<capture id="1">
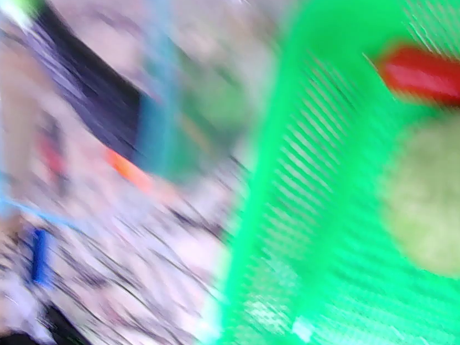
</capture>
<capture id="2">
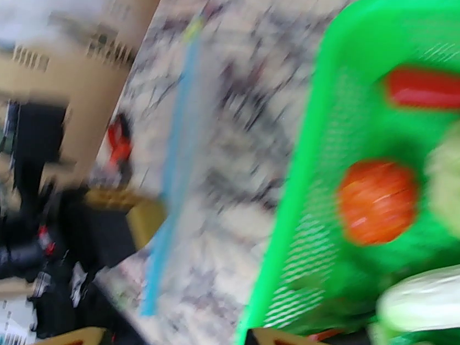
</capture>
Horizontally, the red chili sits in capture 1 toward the right.
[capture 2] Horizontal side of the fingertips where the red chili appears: right
